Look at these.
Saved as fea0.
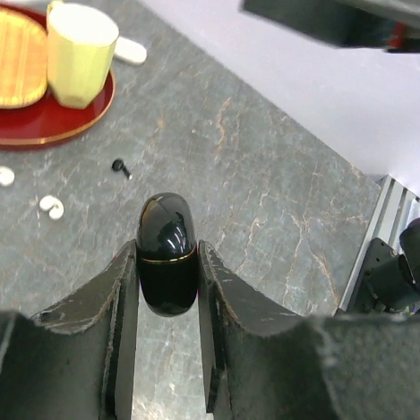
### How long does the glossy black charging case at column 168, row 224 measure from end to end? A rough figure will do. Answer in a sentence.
At full length, the glossy black charging case at column 168, row 224 measures close to 5 centimetres.

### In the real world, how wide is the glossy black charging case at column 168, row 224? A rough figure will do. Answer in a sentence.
The physical width of the glossy black charging case at column 168, row 224 comes out to 2 centimetres.

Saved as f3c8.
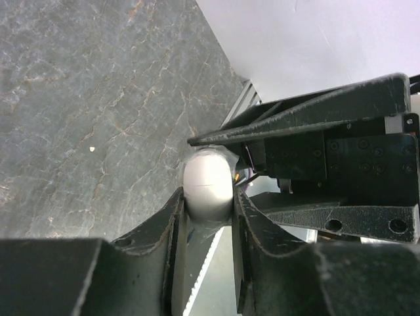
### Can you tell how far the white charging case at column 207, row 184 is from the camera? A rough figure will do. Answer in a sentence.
The range from the camera to the white charging case at column 207, row 184 is 12 centimetres.

